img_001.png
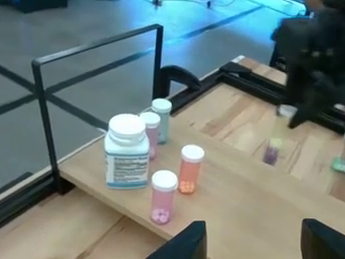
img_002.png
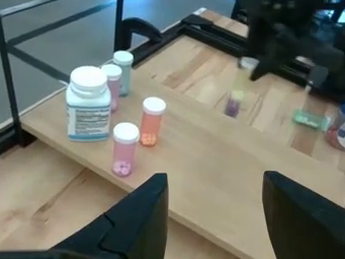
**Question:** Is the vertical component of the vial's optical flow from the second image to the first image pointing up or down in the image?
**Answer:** down

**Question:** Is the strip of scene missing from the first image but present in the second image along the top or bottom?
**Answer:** bottom

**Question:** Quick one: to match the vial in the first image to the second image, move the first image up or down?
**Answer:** up

